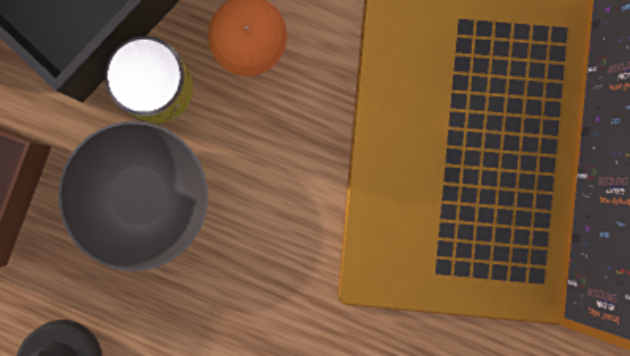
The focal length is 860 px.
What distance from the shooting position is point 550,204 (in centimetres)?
90.2

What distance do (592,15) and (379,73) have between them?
0.220 metres

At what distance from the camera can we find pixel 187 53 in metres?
0.892

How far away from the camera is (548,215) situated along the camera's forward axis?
0.902 meters

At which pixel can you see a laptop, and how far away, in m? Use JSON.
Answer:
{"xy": [545, 151], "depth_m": 0.902}

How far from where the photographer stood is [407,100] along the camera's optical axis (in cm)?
89.4

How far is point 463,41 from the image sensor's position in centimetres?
89.7

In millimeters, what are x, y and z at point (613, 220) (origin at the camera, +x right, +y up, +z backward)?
(275, -40, -825)

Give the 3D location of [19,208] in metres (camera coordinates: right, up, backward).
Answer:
(-0.299, -0.031, -0.845)

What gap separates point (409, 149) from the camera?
894 millimetres

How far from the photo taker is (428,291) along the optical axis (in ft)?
2.934

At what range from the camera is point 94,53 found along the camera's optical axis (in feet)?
2.538
